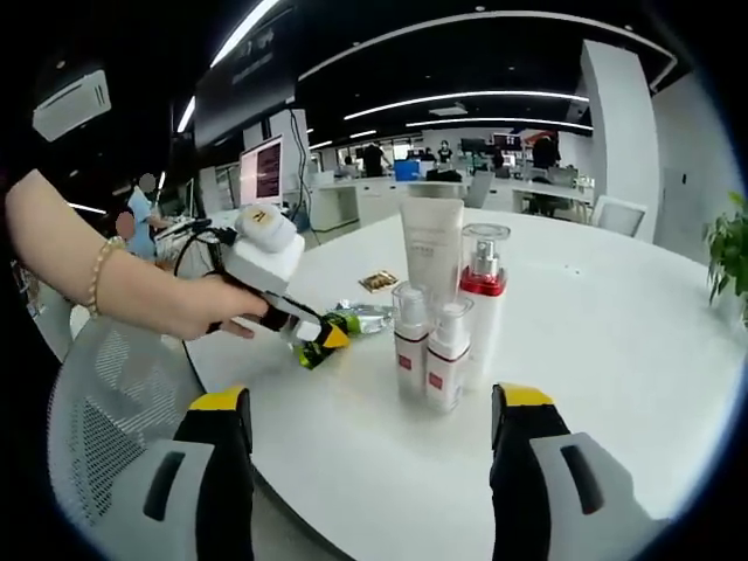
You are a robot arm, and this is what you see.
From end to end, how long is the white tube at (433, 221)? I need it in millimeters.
87 mm
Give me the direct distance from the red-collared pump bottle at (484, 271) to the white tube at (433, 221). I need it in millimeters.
60 mm
